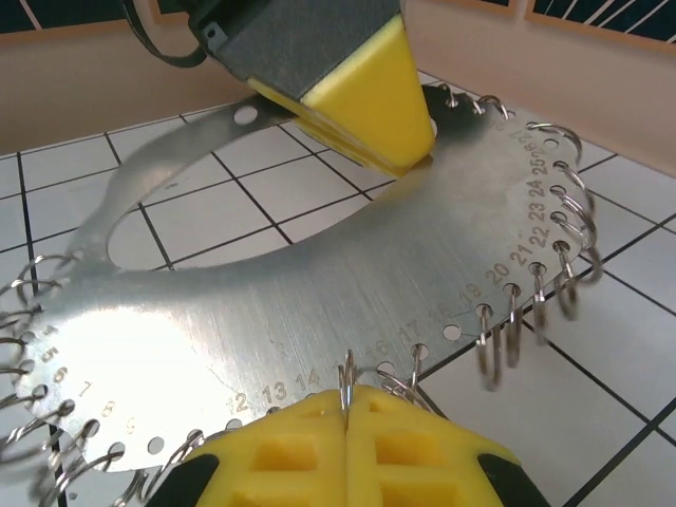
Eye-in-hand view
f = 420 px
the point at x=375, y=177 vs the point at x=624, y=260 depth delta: 103 mm
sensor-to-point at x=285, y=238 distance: 379 mm
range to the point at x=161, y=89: 627 mm
